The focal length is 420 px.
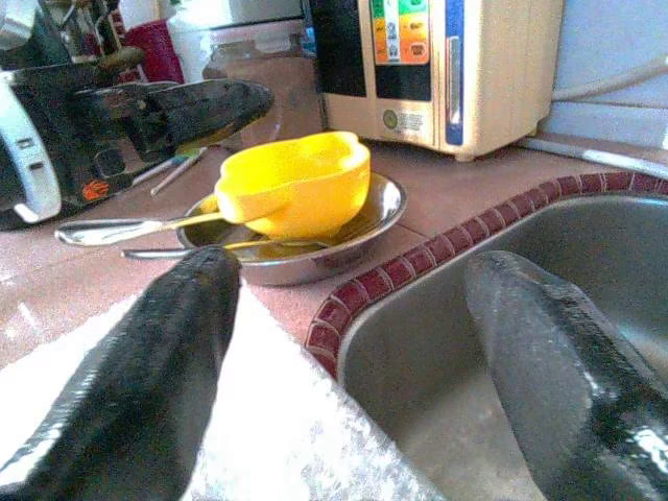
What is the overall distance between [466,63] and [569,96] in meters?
0.17

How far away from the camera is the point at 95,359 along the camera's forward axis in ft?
0.20

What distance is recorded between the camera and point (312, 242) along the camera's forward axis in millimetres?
291

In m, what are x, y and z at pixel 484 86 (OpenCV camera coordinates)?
(0.129, -0.133, 0.347)

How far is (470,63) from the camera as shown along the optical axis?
338 millimetres

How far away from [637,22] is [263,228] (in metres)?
0.38

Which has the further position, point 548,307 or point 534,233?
point 534,233

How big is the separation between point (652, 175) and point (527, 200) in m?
0.10

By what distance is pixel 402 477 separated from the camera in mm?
116

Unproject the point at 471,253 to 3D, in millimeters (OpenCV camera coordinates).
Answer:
(103, 5, 305)

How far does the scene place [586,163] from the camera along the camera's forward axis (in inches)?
14.87

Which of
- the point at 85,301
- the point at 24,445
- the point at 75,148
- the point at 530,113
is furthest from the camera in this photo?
the point at 530,113

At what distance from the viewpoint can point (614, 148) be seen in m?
0.40

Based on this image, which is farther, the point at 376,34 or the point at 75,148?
the point at 376,34

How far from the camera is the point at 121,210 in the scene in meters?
0.44

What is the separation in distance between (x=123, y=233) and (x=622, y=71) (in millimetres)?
454

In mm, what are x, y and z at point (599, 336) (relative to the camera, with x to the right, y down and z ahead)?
(40, 14, 62)

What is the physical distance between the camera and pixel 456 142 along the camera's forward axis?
376mm

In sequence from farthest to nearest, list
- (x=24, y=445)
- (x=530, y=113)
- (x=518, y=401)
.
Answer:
(x=530, y=113) > (x=518, y=401) > (x=24, y=445)

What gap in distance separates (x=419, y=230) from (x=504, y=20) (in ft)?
0.61

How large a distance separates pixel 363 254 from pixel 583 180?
0.721 ft

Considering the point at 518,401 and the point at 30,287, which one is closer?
the point at 518,401

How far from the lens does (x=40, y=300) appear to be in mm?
298
